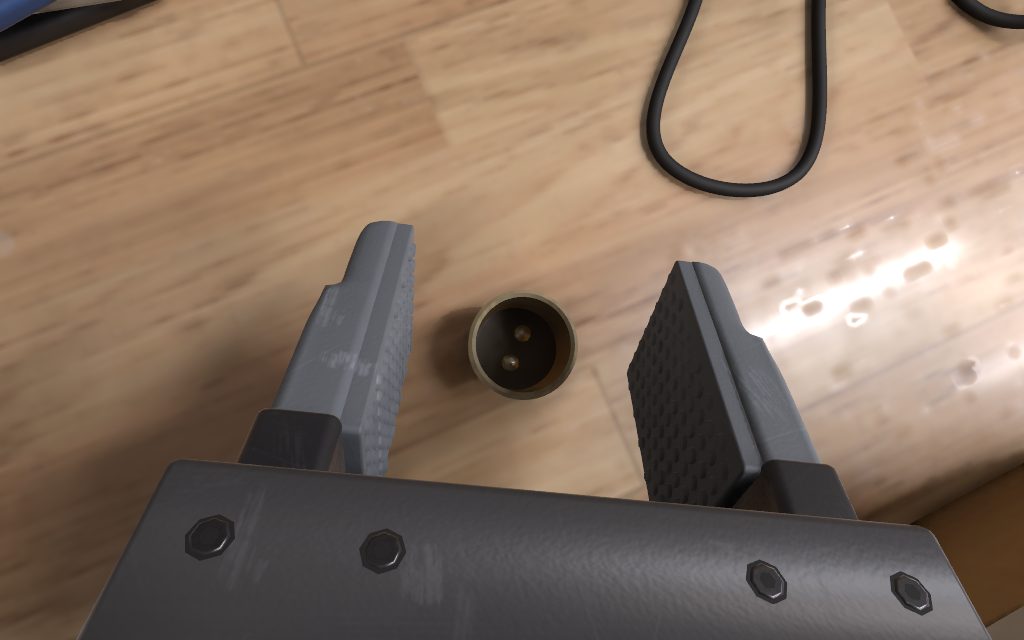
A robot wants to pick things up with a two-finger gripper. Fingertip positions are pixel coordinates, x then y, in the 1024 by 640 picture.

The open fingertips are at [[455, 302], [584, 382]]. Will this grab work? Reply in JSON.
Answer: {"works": true}

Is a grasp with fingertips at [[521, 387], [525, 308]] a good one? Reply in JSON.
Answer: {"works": false, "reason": "too_narrow"}

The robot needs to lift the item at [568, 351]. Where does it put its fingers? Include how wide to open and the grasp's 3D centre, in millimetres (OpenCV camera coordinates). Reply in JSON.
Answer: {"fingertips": [[476, 272], [557, 424]], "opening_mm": 53, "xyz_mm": [2, 9, 173]}

